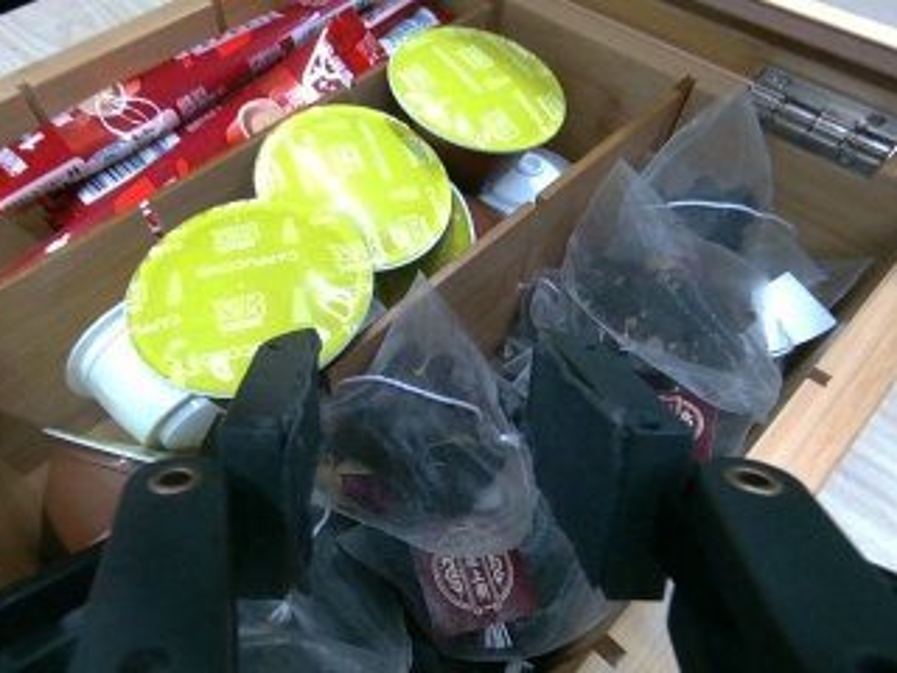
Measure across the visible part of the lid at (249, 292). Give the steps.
Physical size ~ 5.2 cm
Edges: (129, 332), (366, 254)
Size in pixels = sqrt((366 - 129)**2 + (332 - 254)**2) = 250 px
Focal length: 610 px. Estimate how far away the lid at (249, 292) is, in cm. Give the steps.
Distance from the camera = focal length * physical size / size in pixels = 610 * 5.2 / 250 = 12.7 cm
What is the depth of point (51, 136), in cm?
16.2
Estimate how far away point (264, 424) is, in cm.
6.9
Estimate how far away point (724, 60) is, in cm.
17.0
